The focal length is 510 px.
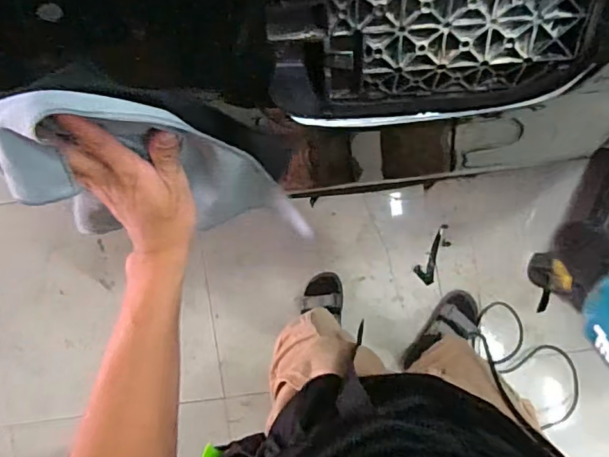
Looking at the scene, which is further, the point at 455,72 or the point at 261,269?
the point at 261,269

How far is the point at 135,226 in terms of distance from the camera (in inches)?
15.23

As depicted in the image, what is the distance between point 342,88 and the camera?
324mm

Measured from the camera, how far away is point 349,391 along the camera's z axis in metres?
0.514

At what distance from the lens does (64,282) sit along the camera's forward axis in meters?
1.412

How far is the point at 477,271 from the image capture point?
4.371ft

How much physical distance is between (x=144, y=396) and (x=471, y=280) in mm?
1101

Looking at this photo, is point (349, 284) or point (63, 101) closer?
point (63, 101)

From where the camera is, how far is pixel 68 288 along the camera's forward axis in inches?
55.69

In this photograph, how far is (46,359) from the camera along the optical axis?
1.404 metres

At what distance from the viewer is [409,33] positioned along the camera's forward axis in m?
0.286

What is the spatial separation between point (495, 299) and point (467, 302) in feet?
0.229

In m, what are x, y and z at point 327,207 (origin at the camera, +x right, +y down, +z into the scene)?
(0.059, -0.056, 1.327)

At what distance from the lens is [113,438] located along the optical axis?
0.362 metres

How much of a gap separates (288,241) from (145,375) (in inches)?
37.38

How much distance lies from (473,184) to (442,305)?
1.056 ft

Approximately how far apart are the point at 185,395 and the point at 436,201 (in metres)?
0.826

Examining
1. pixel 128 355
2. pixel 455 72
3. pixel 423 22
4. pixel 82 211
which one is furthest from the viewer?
pixel 82 211

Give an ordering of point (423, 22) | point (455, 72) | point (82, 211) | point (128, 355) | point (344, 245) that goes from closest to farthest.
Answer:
1. point (423, 22)
2. point (455, 72)
3. point (128, 355)
4. point (82, 211)
5. point (344, 245)

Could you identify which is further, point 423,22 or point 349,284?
point 349,284

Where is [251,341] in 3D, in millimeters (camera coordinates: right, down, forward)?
(-143, 298, 1366)

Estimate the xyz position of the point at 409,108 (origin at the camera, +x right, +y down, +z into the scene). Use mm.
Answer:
(71, -81, 343)

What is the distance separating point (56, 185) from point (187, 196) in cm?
9.2
